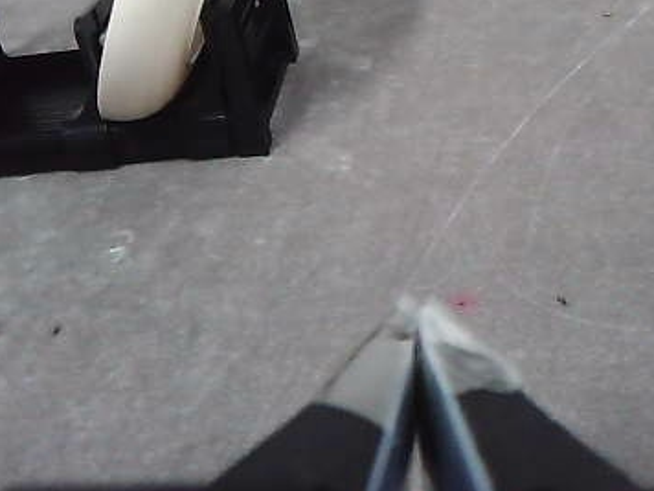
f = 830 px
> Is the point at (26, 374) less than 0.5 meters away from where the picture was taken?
yes
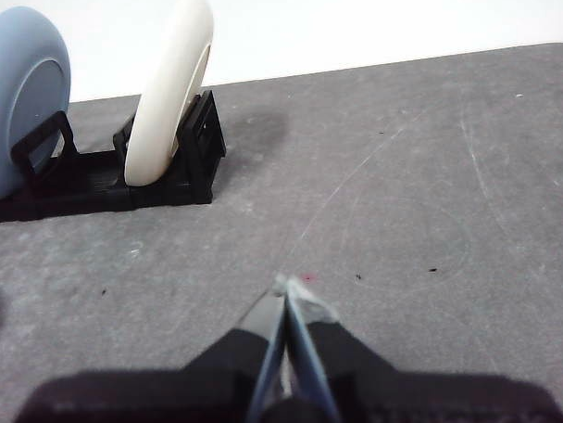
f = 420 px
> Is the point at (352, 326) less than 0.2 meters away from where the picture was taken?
no
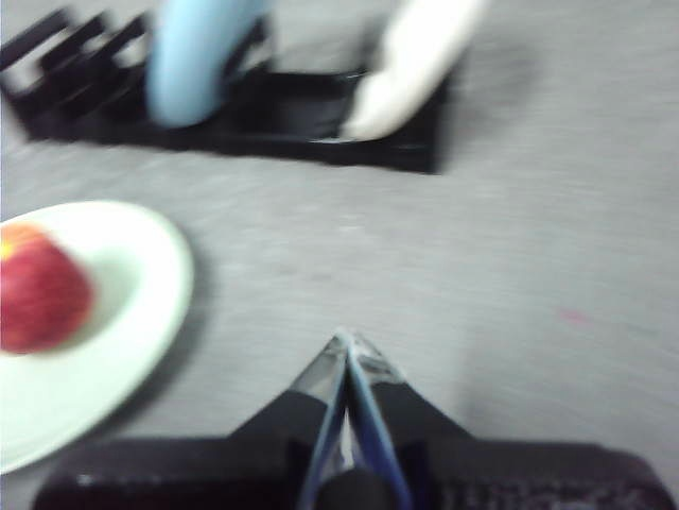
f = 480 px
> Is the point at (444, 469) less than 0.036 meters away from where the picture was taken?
no
